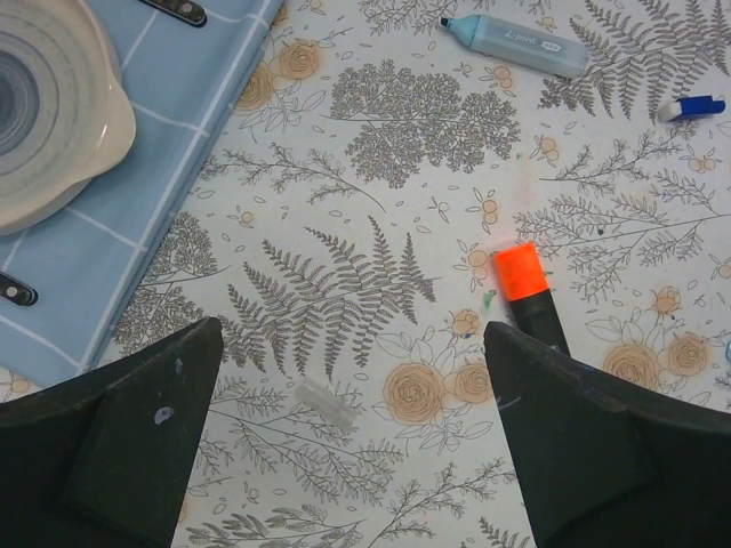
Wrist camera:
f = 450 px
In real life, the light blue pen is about 10.3 centimetres long.
